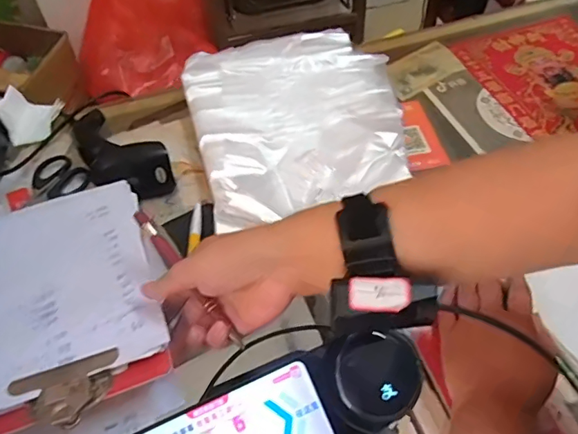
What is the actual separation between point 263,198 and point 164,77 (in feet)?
4.776

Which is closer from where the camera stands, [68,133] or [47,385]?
[47,385]

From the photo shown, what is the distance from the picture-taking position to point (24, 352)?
0.387m

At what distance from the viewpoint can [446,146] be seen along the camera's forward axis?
0.632 meters

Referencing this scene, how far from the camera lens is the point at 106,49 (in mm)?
1669

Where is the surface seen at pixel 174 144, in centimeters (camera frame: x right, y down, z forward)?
(-14.6, -9.3, 61.9)

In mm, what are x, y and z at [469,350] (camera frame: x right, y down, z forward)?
(171, 126, 458)

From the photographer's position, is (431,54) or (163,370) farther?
(431,54)

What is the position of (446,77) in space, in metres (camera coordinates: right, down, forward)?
(0.229, -0.204, 0.706)

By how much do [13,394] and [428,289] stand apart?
0.316 metres

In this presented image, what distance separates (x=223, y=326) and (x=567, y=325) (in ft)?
1.215

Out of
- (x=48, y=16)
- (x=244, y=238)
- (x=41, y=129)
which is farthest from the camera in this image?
(x=48, y=16)

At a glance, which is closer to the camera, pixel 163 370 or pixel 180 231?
pixel 163 370

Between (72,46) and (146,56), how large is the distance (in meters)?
0.251

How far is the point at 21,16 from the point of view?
175.6 centimetres

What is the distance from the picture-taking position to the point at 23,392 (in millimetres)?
367

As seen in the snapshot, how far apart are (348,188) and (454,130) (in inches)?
8.53

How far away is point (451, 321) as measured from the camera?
0.471m

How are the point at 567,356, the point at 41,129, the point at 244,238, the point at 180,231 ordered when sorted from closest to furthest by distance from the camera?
the point at 244,238, the point at 567,356, the point at 180,231, the point at 41,129

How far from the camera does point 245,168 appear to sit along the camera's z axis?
561 millimetres

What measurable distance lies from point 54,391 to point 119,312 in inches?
2.97

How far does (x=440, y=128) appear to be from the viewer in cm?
64.9

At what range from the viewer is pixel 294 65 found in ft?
2.079
